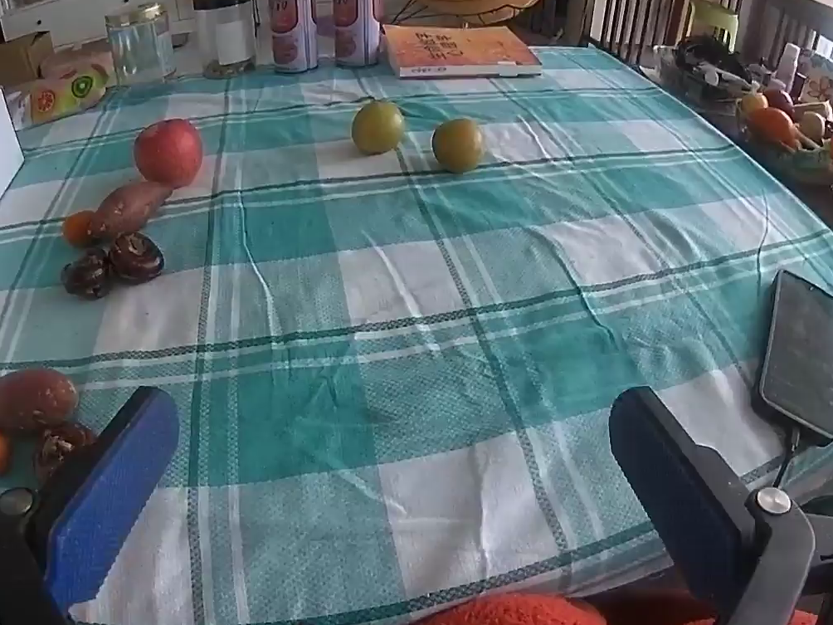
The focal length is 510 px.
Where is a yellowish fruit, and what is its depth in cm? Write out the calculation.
Position in the image: (459, 142)
Edges: (450, 120), (466, 170)
Size in pixels = √((466 − 450)² + (170 − 120)²) = 52 px
Actual size ≈ 4.8 cm
Depth = focal length × actual size ÷ size in pixels = 510 × 4.8 ÷ 52 = 47.1 cm
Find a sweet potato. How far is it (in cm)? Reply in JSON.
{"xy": [31, 400], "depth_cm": 22.7}
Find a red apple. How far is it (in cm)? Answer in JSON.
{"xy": [168, 149], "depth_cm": 41.6}
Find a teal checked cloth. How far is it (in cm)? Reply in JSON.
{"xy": [394, 352], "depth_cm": 30.8}
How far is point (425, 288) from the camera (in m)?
0.352
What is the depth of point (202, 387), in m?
0.281
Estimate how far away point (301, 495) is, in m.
0.232
